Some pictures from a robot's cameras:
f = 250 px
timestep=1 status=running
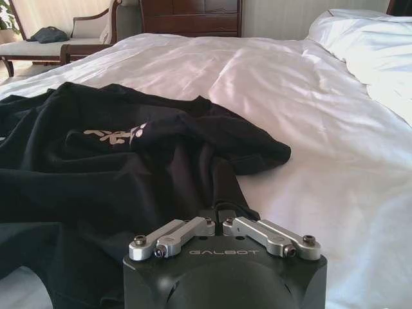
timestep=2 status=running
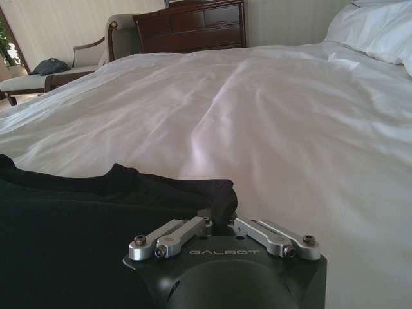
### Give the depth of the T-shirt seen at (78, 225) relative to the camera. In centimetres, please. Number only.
22.3

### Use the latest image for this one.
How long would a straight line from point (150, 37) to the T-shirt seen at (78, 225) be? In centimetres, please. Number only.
270.5

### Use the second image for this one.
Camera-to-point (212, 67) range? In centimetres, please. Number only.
78.9

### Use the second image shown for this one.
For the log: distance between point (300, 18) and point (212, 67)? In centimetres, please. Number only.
233.0

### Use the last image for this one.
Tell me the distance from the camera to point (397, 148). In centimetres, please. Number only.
29.0

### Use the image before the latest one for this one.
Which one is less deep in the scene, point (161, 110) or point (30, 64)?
point (161, 110)

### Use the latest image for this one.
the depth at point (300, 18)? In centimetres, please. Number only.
257.2

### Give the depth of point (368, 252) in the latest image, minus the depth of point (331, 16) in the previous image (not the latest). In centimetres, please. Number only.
-92.7

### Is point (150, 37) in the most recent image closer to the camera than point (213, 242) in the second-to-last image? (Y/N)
N

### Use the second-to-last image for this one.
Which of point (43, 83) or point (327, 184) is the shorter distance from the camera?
point (327, 184)

